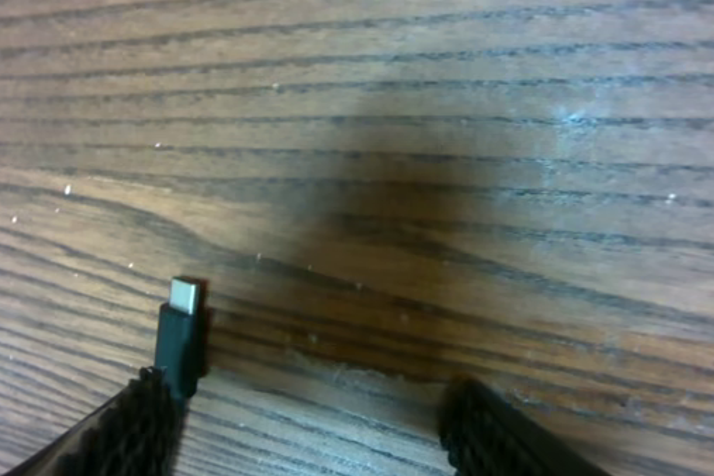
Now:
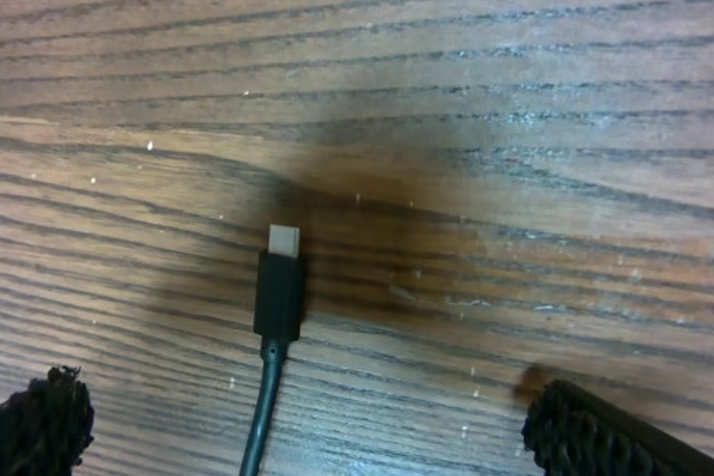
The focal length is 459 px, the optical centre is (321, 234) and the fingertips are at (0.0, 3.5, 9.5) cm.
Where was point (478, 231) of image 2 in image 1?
[373, 300]
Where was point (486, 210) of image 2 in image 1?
[382, 279]
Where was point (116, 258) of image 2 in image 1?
[33, 297]
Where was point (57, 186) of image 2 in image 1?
out of view
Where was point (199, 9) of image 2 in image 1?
[116, 59]
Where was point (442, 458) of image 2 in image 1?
out of view
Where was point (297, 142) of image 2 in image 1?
[203, 197]
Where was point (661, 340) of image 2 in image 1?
[556, 427]
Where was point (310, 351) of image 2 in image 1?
[210, 405]
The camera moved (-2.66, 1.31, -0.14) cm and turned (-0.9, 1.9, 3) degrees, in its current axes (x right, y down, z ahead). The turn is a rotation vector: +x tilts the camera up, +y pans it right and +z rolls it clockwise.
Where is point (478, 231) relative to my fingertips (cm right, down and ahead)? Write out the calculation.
In image 1: (373, 300)
Lens distortion: small
Without the rotation = (373, 300) rotated by (0.9, -1.9, -3) degrees = (361, 290)
Shift in x = 361 − 478 = -117 px
Pixels from centre = 361 − 321 = 40 px
Depth = (focal length × move right − pixels from centre × move ahead) / shift = (459 × (-2.66) − 40 × (-0.14)) / (-117) = (-1220.94 − (-5.6)) / (-117) = -1215.34 / (-117) = 10.4 cm
Right of the camera = (x − centre x) × depth / focal length = (478 − 321) × 10.4 / 459 = 3.6 cm
Down from the camera = (y − centre y) × depth / focal length = (231 − 234) × 10.4 / 459 = -0.1 cm
Offset = (right, down, depth) − fingertips = (3.6, -0.1, 10.4) − (0.0, 3.5, 9.5) = (3.6, -3.6, 0.9) cm
Would the fingertips close on that exact spot? no
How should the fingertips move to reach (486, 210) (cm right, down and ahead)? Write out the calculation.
In image 1: (382, 279)
Lens distortion: small
Without the rotation = (382, 279) rotated by (0.9, -1.9, -3) degrees = (369, 269)
Shift in x = 369 − 486 = -117 px
Pixels from centre = 369 − 321 = 48 px
Depth = (focal length × move right − pixels from centre × move ahead) / shift = (459 × (-2.66) − 48 × (-0.14)) / (-117) = (-1220.94 − (-6.72)) / (-117) = -1214.22 / (-117) = 10.4 cm
Right of the camera = (x − centre x) × depth / focal length = (486 − 321) × 10.4 / 459 = 3.7 cm
Down from the camera = (y − centre y) × depth / focal length = (210 − 234) × 10.4 / 459 = -0.5 cm
Offset = (right, down, depth) − fingertips = (3.7, -0.5, 10.4) − (0.0, 3.5, 9.5) = (3.7, -4.0, 0.9) cm
Would the fingertips close on that exact spot? no
